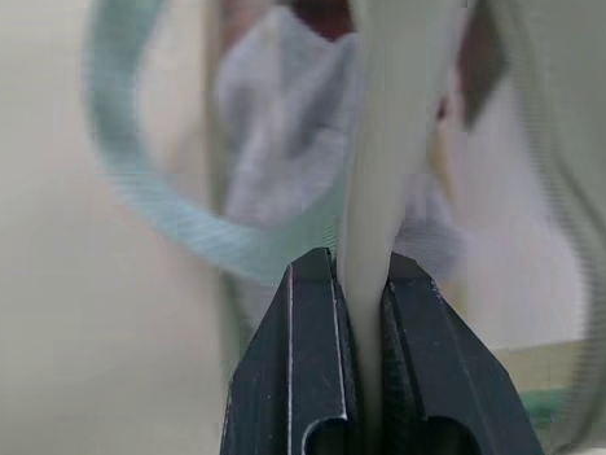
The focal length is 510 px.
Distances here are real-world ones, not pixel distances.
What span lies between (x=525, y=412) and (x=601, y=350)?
2.8cm

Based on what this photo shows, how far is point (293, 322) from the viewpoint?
6.7 cm

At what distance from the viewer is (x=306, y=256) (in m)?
0.08

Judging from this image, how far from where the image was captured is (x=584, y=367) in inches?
3.11

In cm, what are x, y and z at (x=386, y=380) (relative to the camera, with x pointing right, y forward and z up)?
(1.1, 6.7, -2.0)

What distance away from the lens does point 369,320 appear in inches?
2.80

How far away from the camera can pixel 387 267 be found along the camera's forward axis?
74 millimetres

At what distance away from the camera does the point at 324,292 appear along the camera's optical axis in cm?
7.2

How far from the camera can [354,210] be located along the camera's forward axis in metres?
0.07

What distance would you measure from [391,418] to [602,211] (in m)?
0.05

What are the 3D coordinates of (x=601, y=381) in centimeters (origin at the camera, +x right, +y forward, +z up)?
(4.6, 7.8, -2.4)

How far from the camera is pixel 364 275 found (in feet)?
0.24

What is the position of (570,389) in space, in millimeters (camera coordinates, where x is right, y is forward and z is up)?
(42, 80, -25)

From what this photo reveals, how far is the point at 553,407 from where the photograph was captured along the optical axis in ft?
0.26
